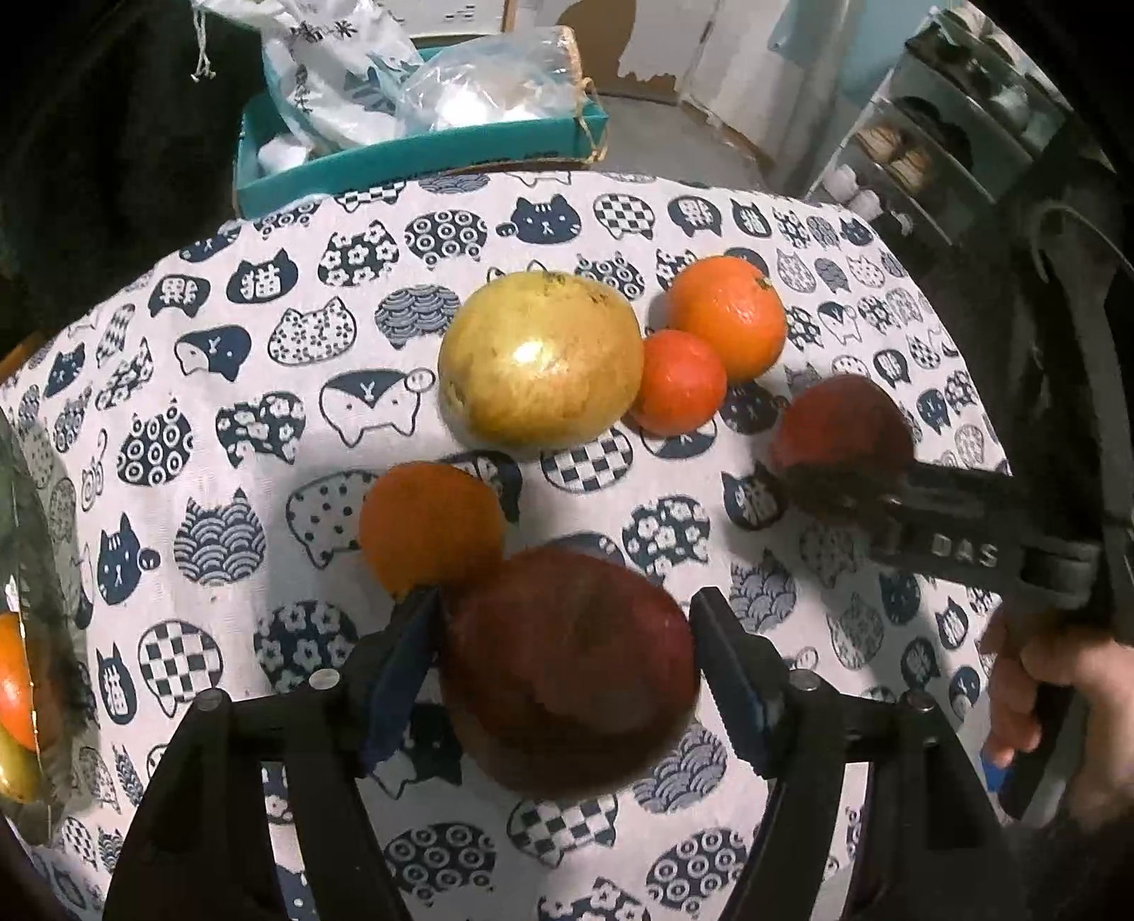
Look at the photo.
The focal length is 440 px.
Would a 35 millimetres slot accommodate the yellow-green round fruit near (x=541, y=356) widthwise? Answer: Nope
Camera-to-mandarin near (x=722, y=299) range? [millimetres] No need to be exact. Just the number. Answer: 169
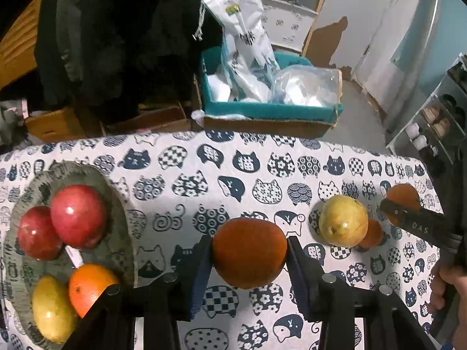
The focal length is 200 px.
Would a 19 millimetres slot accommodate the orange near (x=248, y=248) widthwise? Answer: Nope
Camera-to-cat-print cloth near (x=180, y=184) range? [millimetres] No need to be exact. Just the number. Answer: 217
